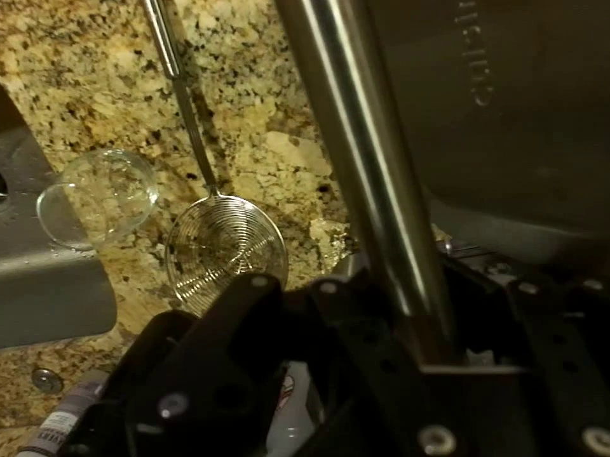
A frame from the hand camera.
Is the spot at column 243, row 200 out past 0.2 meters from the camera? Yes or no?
Yes.
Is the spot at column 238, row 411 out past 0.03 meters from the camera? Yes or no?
Yes.
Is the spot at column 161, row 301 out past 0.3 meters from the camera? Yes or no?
Yes.
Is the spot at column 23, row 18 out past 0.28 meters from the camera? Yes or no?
Yes.
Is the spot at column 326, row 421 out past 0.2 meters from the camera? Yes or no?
No.
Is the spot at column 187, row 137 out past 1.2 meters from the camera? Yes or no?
No.
